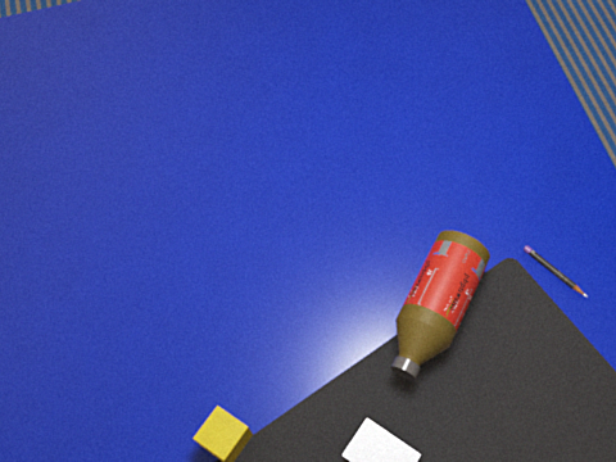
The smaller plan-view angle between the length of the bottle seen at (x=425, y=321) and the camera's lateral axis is 62°.
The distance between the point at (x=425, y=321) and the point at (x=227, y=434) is 0.239m.
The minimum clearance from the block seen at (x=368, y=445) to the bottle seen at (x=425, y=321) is 0.064m.
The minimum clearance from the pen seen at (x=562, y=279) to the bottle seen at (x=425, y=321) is 0.058m.
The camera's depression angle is 63°.
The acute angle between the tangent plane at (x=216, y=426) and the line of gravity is 90°.
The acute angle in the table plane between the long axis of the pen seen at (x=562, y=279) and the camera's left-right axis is 46°.
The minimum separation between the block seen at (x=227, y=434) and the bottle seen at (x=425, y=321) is 0.164m.
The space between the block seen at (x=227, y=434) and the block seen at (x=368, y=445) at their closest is 0.104m.
